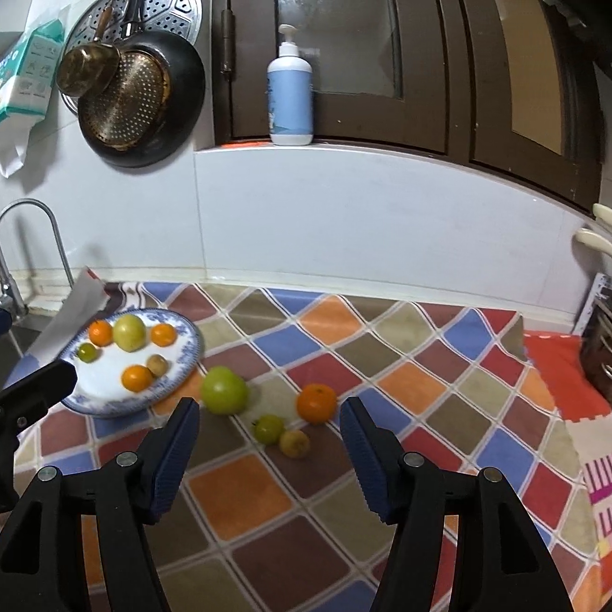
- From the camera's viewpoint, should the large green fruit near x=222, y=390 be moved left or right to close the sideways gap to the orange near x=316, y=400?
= right
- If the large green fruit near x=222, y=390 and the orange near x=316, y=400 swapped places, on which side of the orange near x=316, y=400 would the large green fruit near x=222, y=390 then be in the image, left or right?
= right
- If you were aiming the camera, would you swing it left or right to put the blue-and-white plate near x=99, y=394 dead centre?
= left
